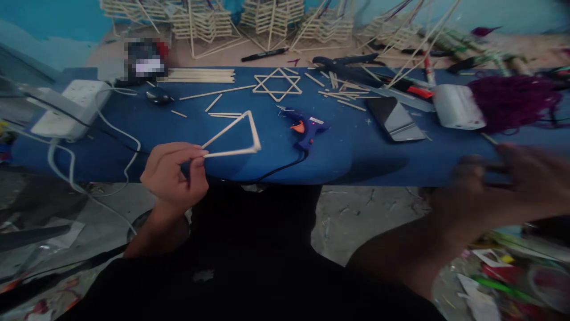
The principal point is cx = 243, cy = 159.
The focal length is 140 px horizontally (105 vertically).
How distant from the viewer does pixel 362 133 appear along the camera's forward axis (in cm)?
31.5

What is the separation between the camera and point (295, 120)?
32.0cm

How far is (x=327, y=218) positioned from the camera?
1.036 metres

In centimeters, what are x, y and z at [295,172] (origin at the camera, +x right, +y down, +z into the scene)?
(11.2, 3.6, 30.7)

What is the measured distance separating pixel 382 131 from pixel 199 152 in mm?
398

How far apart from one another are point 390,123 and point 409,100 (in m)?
0.116

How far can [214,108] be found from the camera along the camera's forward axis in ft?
1.087

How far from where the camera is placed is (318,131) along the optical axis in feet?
0.994

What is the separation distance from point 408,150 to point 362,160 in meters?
0.107

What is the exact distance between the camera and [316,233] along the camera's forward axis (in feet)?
3.235

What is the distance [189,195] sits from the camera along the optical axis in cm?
18.6

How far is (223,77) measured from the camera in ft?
1.202

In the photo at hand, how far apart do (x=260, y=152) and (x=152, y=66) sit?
1.388 feet

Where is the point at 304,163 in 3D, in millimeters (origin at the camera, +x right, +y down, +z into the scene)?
(123, 8, 291)

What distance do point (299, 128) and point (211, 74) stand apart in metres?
0.295

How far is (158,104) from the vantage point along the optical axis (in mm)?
332

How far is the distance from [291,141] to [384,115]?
0.250 metres

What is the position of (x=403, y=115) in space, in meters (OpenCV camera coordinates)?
(0.376, -0.139, 0.339)
